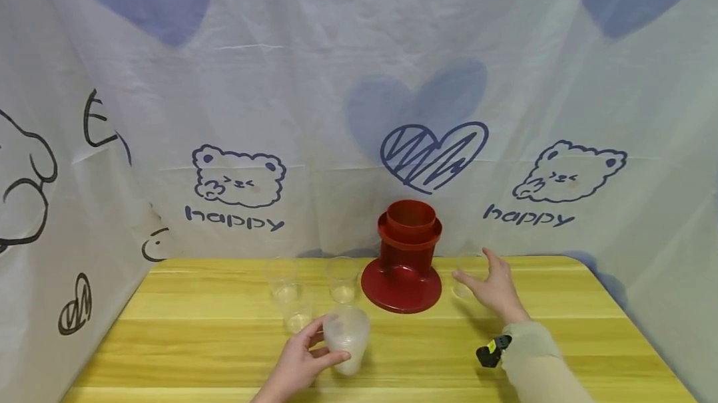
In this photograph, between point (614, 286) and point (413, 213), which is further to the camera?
point (614, 286)

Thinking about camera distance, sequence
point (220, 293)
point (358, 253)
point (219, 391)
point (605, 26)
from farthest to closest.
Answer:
1. point (358, 253)
2. point (220, 293)
3. point (219, 391)
4. point (605, 26)

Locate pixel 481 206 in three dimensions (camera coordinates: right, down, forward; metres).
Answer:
(0.250, 0.011, 0.702)

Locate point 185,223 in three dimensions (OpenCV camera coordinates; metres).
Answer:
(-0.375, 0.053, 0.703)

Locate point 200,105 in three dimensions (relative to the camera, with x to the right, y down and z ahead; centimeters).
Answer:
(-25.8, -17.2, 53.5)

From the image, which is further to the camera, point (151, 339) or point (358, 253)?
point (358, 253)

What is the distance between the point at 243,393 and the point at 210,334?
0.143 m

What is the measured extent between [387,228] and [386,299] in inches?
8.44

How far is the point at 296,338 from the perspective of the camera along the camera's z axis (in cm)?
49.5

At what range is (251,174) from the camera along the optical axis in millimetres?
625

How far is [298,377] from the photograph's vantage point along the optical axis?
0.459 m

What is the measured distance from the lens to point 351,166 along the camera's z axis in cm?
60.5

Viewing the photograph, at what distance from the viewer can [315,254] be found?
0.790 m

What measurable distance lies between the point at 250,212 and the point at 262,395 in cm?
37.6

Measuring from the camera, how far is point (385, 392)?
0.533m

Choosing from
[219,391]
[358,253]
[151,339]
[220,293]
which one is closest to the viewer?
[219,391]

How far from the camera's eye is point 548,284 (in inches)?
28.77

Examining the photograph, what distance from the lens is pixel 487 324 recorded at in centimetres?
64.9

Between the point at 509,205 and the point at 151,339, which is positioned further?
the point at 509,205

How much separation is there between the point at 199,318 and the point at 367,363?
34.0cm

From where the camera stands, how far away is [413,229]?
60.8cm

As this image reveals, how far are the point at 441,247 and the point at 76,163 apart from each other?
28.89 inches

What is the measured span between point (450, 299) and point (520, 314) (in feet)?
0.675
